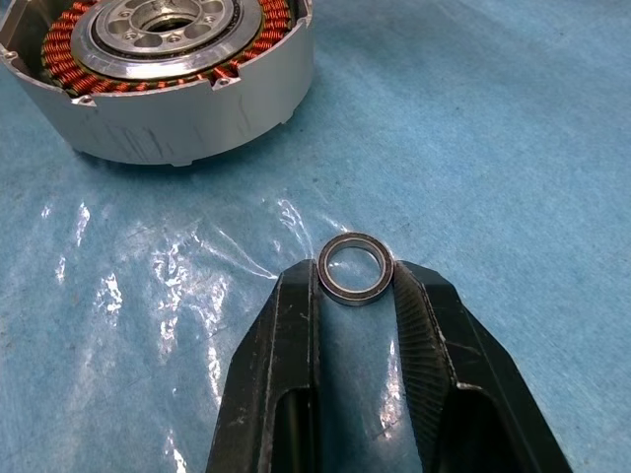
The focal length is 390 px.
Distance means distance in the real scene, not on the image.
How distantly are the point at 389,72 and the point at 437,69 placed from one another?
17mm

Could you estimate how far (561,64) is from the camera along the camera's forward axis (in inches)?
5.54

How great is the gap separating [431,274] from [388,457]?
3.9 cm

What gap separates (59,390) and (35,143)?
84mm

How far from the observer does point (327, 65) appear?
14.4cm

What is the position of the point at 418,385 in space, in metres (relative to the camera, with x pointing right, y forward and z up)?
(0.021, 0.076, -0.028)

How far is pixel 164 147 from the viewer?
0.363 ft

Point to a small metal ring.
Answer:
(355, 267)

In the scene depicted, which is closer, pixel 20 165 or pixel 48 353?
pixel 48 353

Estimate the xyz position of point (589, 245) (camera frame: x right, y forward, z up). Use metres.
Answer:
(0.075, 0.103, -0.001)

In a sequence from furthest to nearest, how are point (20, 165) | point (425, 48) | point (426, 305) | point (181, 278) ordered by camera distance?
point (425, 48) → point (20, 165) → point (181, 278) → point (426, 305)

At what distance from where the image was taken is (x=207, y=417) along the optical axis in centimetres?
8.3

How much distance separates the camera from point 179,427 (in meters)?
0.082

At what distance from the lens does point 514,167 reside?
11.7cm

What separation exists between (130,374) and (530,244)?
10.6 cm

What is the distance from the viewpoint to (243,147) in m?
0.125

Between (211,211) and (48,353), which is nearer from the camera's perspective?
(48,353)

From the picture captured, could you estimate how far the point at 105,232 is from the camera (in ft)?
0.357
